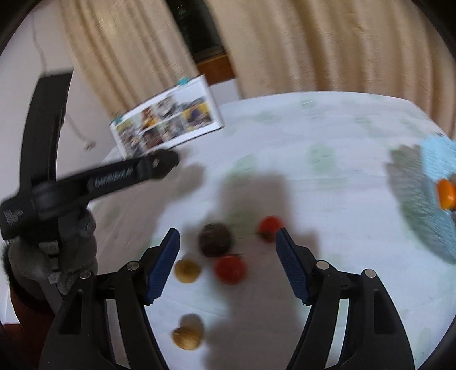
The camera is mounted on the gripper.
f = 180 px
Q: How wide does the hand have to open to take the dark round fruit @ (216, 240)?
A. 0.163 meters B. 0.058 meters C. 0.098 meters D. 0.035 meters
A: D
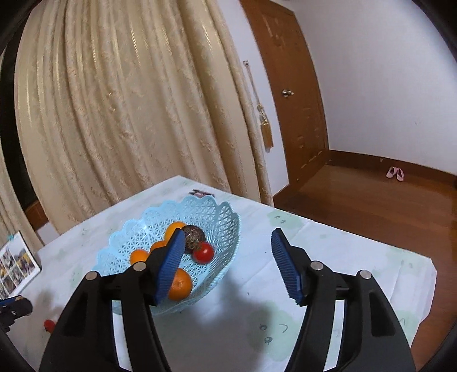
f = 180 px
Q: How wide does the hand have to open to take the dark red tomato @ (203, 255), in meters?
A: 0.023 meters
